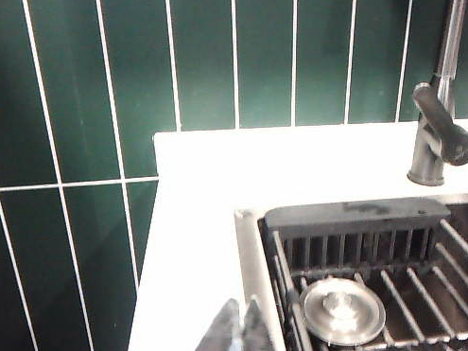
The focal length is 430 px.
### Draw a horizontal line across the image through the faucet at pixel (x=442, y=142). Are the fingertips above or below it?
Below.

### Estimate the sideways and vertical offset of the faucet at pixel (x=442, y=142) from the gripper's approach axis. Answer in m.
0.183 metres right / 0.153 metres down.

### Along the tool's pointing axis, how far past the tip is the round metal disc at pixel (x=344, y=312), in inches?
8.6 inches.

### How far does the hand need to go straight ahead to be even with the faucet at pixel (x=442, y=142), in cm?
35.8 centimetres.

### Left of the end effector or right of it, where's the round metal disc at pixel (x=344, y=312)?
Right.

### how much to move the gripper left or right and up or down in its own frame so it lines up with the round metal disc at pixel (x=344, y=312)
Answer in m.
0.065 metres right / 0.265 metres down.

